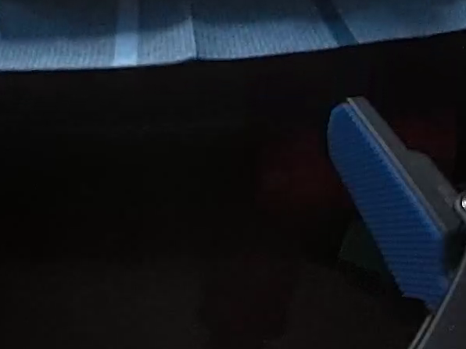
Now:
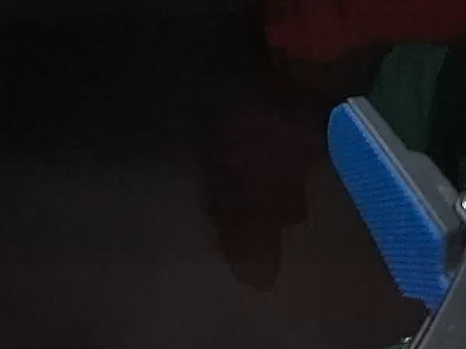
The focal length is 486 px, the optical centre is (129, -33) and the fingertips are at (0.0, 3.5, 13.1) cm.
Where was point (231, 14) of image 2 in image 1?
[231, 155]
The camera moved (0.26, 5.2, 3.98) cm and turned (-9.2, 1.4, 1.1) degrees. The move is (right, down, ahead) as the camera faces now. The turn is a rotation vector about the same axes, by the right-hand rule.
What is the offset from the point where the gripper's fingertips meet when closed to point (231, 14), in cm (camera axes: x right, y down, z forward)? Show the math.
Same point in image 1: (231, 155)
Lens distortion: too large to triangulate
Depth by eye ≈ 31.3 cm
Right of the camera = (x - centre x) × depth / focal length = (231 - 129) × 31.3 / 486 = 6.6 cm
Down from the camera = (y - centre y) × depth / focal length = (14 - (-33)) × 31.3 / 486 = 3.0 cm
Offset = (right, down, depth) - fingertips = (6.6, 3.0, 31.3) - (0.0, 3.5, 13.1) = (6.6, -0.5, 18.2) cm
Would the fingertips close on that exact spot? no
